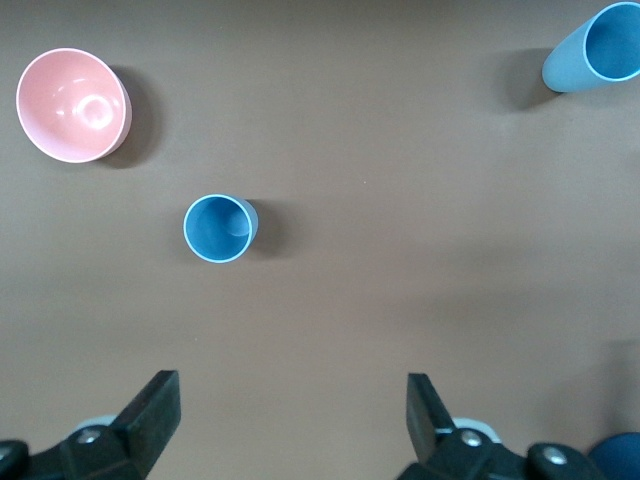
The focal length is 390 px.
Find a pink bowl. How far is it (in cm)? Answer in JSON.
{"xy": [72, 102], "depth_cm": 50.8}
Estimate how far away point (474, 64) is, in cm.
50.7
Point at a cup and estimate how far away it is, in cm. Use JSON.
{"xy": [598, 55], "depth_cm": 48.3}
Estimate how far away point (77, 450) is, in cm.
9.9
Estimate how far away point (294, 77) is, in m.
0.513
